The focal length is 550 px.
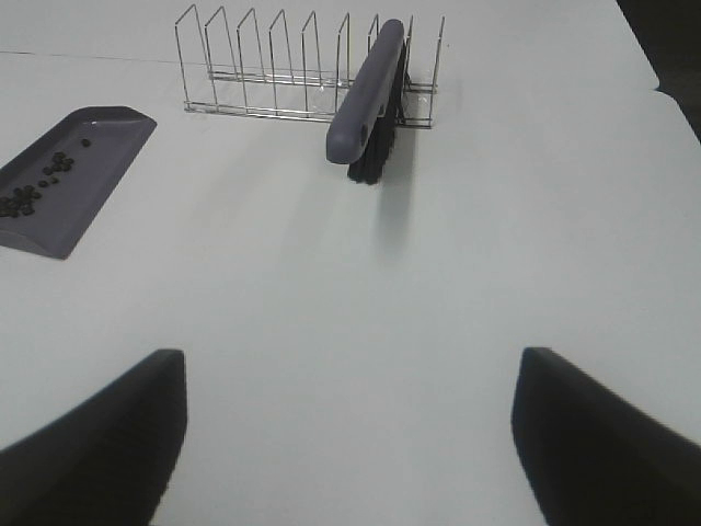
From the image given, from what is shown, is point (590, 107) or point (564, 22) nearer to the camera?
point (590, 107)

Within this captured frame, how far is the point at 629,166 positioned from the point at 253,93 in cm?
44.5

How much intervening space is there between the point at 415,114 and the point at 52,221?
409 millimetres

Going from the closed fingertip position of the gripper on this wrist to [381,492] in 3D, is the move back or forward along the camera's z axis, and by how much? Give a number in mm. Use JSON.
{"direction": "forward", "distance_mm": 230}

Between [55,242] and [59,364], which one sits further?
[55,242]

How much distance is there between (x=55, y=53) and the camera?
75.2 centimetres

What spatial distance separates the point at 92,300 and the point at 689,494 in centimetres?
46.3

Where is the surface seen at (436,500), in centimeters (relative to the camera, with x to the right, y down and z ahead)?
(5.4, 16.1, 34.8)

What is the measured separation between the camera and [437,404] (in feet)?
1.289

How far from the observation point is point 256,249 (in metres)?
0.499

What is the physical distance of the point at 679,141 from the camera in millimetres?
626

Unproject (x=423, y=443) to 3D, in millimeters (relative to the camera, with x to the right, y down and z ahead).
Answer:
(49, 135, 373)

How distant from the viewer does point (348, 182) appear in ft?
1.865

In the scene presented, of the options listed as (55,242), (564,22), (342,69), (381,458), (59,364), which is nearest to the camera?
(381,458)

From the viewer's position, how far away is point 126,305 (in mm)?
451

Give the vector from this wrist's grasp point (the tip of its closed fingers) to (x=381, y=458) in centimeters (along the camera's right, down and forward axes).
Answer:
(2.0, 11.1, 24.5)

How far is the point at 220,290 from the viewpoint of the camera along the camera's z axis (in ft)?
1.522

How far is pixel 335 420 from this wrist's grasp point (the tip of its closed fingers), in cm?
27.9

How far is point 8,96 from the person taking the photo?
0.672 m

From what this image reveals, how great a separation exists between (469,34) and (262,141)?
1.283 ft

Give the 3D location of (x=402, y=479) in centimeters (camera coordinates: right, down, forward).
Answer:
(3.3, 15.2, 35.6)

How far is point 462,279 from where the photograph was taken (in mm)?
475

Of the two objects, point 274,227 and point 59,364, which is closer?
point 59,364

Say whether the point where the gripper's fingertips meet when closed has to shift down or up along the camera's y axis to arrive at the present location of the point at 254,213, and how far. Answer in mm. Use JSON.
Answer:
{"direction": "up", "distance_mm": 61}

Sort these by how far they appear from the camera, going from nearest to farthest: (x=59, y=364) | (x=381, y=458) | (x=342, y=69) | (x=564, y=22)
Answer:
(x=381, y=458) < (x=59, y=364) < (x=342, y=69) < (x=564, y=22)

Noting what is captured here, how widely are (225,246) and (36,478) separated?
1.440ft

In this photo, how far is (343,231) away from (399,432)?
7.93 inches
